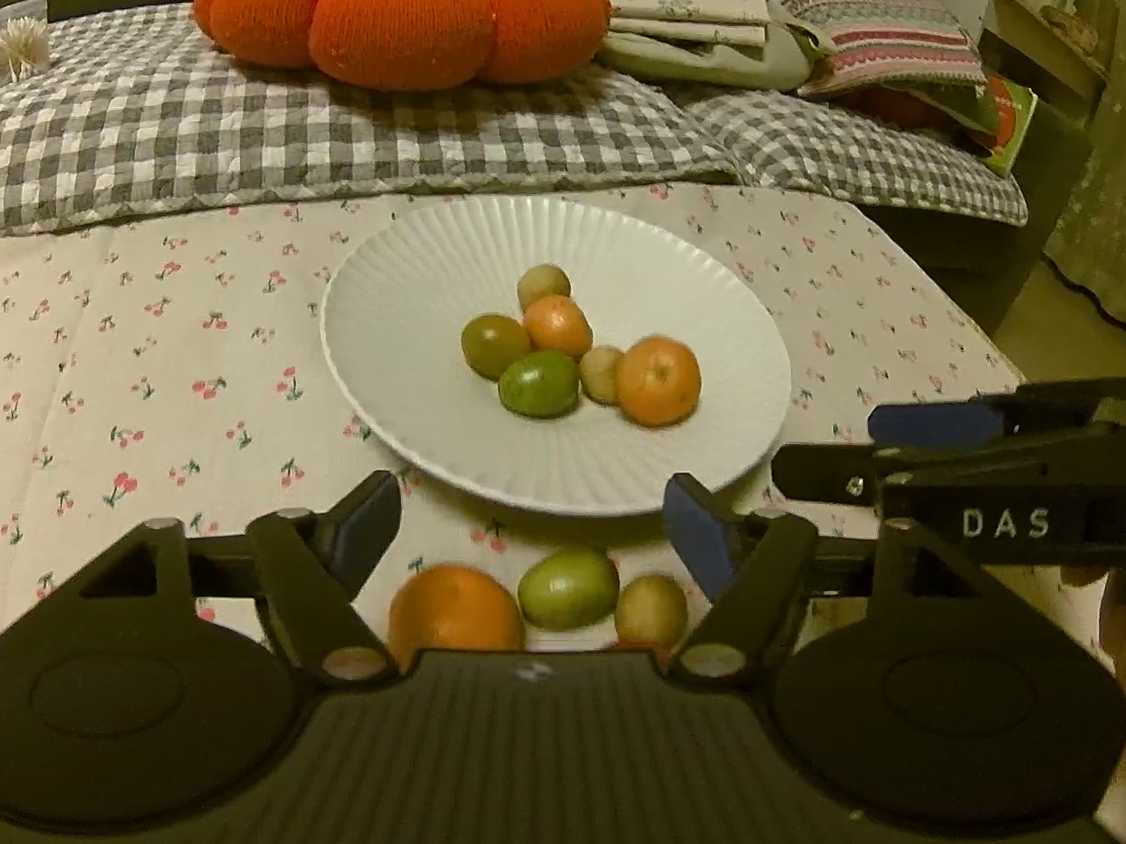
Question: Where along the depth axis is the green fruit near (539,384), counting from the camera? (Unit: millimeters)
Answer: 257 millimeters.

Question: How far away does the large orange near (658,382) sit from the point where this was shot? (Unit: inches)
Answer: 9.5 inches.

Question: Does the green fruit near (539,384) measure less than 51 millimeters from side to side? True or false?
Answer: True.

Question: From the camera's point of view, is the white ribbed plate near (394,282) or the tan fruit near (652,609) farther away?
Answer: The white ribbed plate.

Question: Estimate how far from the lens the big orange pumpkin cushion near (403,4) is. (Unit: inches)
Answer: 13.9 inches.

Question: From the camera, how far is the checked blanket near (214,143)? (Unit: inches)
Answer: 13.9 inches.

